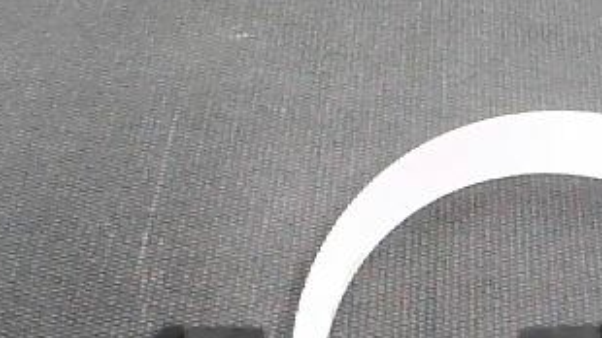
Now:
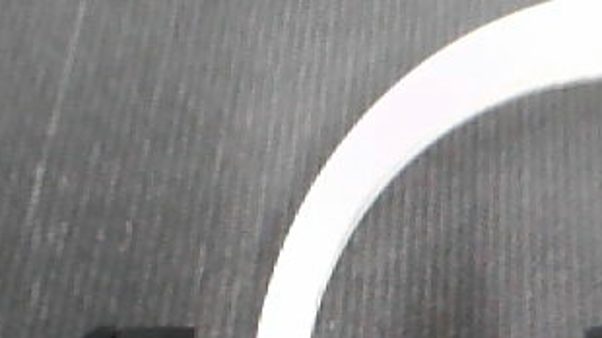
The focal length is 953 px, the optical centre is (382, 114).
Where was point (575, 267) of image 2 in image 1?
[505, 298]
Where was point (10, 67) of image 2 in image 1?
[125, 169]
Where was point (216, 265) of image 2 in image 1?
[263, 296]
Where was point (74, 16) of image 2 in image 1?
[166, 136]
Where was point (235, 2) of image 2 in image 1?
[274, 127]
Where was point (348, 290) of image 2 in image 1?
[351, 312]
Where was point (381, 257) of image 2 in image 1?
[373, 291]
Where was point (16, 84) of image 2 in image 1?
[129, 180]
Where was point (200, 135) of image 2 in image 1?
[251, 212]
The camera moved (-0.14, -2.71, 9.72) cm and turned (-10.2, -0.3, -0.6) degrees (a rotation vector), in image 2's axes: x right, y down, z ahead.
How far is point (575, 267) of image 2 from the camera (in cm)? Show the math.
Same point in image 1: (505, 298)
Lens distortion: small
Without the rotation = (505, 298) rotated by (10.2, 0.3, 0.6) degrees = (507, 127)
Disparity in y = 127 - 267 = -140 px
Pixels from centre = 127 - 114 = 13 px
Depth = (focal length * move down - pixels from centre * move ahead) / disparity = (953 * (-2.71) - 13 * 9.72) / (-140) = (-2582.63 - 126.36) / (-140) = -2708.99 / (-140) = 19.3 cm
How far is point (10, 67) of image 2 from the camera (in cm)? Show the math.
Same point in image 1: (125, 169)
Lens distortion: small
Without the rotation = (125, 169) rotated by (10.2, 0.3, 0.6) degrees = (129, -4)
Disparity in x = 129 - 10 = 119 px
Pixels from centre = 129 - 382 = -253 px
Depth = (focal length * move right - pixels from centre * move ahead) / disparity = (953 * (-0.14) - (-253) * 9.72) / 119 = (-133.42 - (-2459.16)) / 119 = 2325.74 / 119 = 19.5 cm
